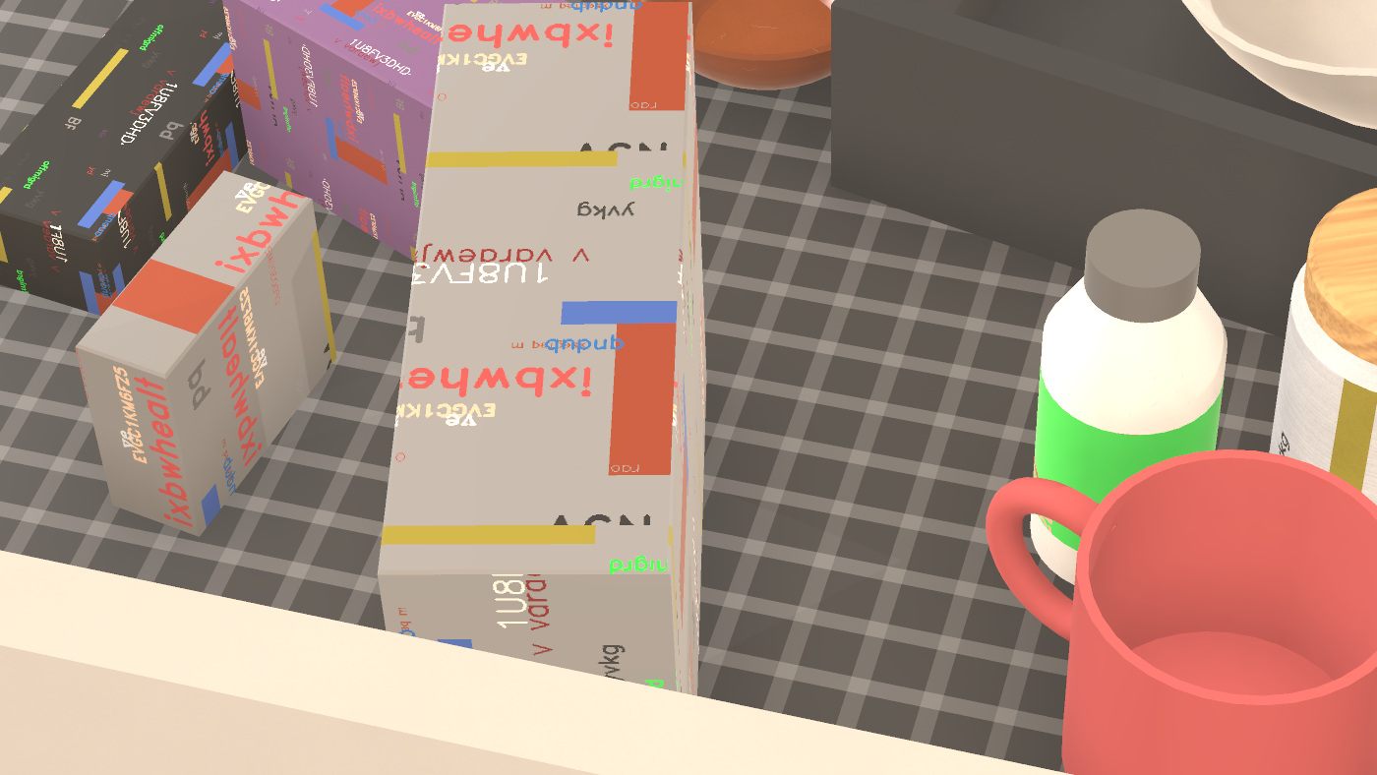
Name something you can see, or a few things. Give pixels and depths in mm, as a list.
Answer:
- mug (1209, 615): 916 mm
- box (209, 352): 932 mm

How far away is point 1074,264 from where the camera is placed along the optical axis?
102.7 centimetres

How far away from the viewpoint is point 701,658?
0.926 meters

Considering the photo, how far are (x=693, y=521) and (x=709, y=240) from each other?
16.9 centimetres

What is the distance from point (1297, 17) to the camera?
42.33 inches

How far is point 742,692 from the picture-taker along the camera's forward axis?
0.917 meters

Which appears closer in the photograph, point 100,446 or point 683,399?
point 683,399

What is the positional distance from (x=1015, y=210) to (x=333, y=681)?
1.640 ft

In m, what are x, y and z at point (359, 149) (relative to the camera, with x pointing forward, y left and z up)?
(1.021, 0.102, 0.074)

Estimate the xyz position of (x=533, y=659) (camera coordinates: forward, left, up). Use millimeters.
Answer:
(778, 36, -64)

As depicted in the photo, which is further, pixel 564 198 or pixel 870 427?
pixel 870 427

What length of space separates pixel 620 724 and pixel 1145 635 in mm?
387

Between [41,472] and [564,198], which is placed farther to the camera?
[41,472]

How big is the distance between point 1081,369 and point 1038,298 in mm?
138

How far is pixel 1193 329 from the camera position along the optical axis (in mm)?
879

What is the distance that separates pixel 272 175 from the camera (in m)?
1.067

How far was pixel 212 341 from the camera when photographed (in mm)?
933

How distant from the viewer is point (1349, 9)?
1084mm
